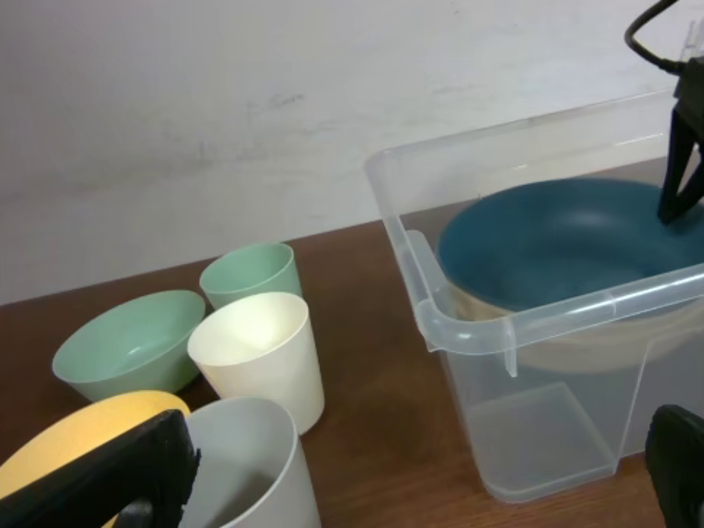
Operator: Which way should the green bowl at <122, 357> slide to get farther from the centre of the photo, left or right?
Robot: left
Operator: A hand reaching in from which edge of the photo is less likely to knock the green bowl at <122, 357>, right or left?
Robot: right
